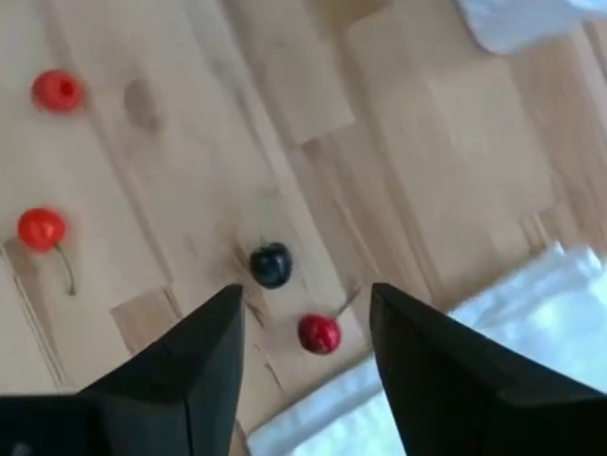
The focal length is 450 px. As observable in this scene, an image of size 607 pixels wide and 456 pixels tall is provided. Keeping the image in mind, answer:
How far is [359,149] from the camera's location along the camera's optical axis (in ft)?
0.835

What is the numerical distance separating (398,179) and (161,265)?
145 mm

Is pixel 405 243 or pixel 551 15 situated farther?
pixel 405 243

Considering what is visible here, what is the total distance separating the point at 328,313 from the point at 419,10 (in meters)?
0.176

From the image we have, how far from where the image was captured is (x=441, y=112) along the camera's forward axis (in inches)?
9.99

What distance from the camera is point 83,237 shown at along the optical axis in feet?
0.839

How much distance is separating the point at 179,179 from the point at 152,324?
0.087 metres

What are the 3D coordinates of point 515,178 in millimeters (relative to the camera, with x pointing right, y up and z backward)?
(117, 28, -257)

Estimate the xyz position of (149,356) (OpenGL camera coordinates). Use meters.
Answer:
(-0.024, -0.020, -0.068)

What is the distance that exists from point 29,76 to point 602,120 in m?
0.325

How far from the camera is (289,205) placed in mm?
256

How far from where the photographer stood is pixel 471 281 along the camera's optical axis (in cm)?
26.1

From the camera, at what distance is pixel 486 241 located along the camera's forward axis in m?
0.259

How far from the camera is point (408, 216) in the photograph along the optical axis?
258 mm

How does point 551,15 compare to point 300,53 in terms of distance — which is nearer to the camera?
point 551,15

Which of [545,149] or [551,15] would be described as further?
[545,149]

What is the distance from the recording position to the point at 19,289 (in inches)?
10.14
